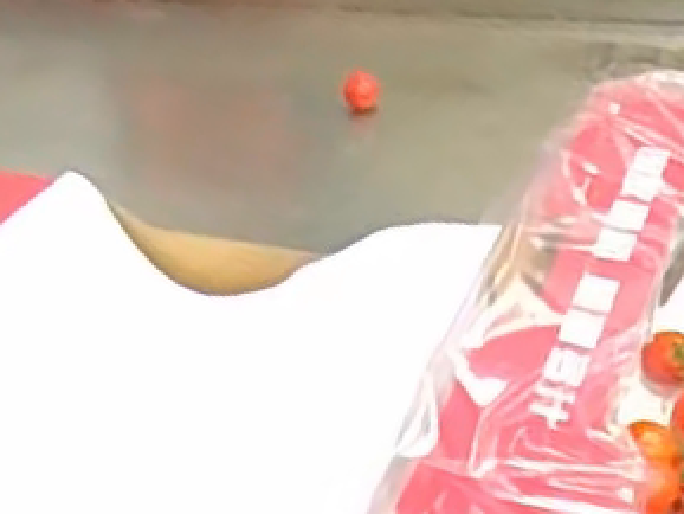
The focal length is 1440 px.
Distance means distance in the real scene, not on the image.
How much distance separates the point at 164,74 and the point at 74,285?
1.444ft

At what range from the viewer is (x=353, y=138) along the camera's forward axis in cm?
111.7

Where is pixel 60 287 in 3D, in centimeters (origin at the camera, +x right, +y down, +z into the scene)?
(-16.0, 1.8, 82.5)

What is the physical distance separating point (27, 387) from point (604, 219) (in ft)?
1.152

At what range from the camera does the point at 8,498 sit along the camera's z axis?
768 mm

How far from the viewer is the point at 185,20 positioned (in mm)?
1306

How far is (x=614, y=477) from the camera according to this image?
482 millimetres

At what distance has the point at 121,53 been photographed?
127.5 centimetres

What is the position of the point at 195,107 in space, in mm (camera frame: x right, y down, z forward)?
(-118, -121, 1178)

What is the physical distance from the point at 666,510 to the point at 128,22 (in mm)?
871

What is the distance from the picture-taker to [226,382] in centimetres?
84.6

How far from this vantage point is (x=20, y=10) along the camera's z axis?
4.432 ft

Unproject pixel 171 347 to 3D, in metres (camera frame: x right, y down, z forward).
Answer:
(-0.099, 0.053, 0.842)

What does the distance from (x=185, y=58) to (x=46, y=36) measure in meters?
0.149

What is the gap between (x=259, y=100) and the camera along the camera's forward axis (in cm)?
117.5

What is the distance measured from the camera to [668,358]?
2.146 ft
